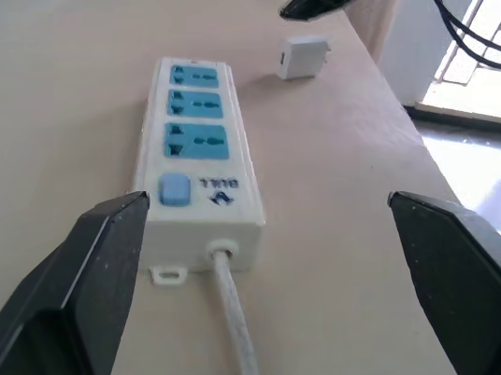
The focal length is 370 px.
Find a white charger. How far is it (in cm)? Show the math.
Pixel: (305, 55)
Opposite edges: (303, 36), (303, 76)
Apparent size = 76 − 36 = 40 px
True size ≈ 3.7 cm
Distance from the camera = focal length × true size / apparent size = 370 × 3.7 / 40 = 34.2 cm
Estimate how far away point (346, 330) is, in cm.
15.4
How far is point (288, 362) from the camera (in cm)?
14.0
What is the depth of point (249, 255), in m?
0.161
